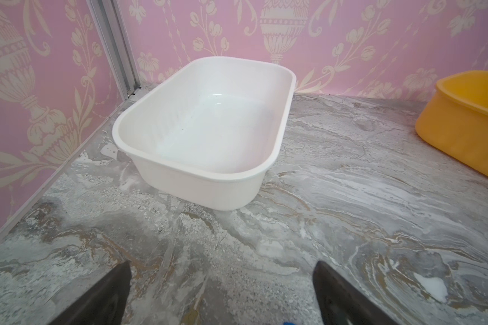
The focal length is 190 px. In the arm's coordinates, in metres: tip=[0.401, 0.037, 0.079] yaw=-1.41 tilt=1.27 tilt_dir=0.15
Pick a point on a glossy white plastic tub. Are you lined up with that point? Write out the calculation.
Glossy white plastic tub: at (200, 134)
Spot straight below the gripper: (218, 307)
Error right in the picture ≈ -0.028 m
Error up in the picture ≈ 0.203 m
Picture right, in the arm's axes = (cos(yaw), sin(yaw)) = (cos(-1.41), sin(-1.41)) = (0.160, -0.987)
Picture up, in the arm's axes = (-sin(yaw), cos(yaw)) = (0.987, 0.160)
Move = error right × picture right + error up × picture up = -0.028 × (0.160, -0.987) + 0.203 × (0.987, 0.160) = (0.196, 0.060) m
New position = tip + move = (0.401, 0.037) + (0.196, 0.060) = (0.597, 0.097) m
Length of the move = √(0.196² + 0.060²) = 0.205 m
Lined up (within 0.02 m)? 0.205 ≥ 0.02, so no
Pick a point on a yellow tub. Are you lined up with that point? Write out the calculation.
Yellow tub: at (444, 120)
Spot straight below the gripper: (218, 307)
Error right in the picture ≈ 0.289 m
Error up in the picture ≈ 0.174 m
Picture right, in the arm's axes = (cos(yaw), sin(yaw)) = (cos(-1.41), sin(-1.41)) = (0.160, -0.987)
Picture up, in the arm's axes = (-sin(yaw), cos(yaw)) = (0.987, 0.160)
Move = error right × picture right + error up × picture up = 0.289 × (0.160, -0.987) + 0.174 × (0.987, 0.160) = (0.218, -0.257) m
New position = tip + move = (0.401, 0.037) + (0.218, -0.257) = (0.619, -0.220) m
Length of the move = √(0.218² + (-0.257)²) = 0.337 m
Lined up (within 0.02 m)? 0.337 ≥ 0.02, so no
